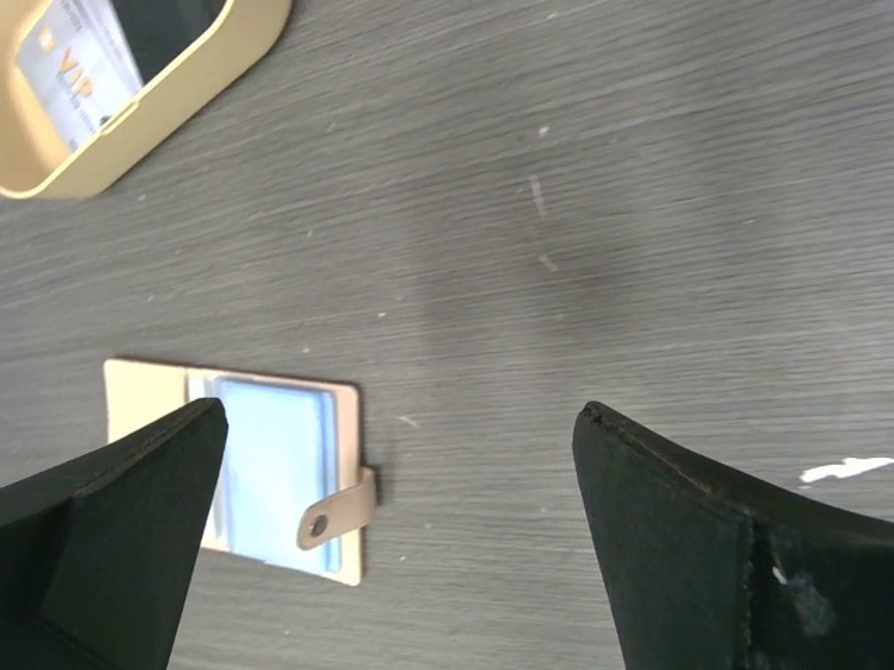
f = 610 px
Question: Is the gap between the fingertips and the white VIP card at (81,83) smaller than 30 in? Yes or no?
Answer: yes

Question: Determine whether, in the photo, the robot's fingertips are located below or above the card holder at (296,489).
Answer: above

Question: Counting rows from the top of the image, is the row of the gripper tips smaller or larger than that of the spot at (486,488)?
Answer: smaller

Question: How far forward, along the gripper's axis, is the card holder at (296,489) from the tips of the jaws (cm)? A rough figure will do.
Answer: 6 cm

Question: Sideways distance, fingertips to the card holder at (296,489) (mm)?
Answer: left by 52 mm

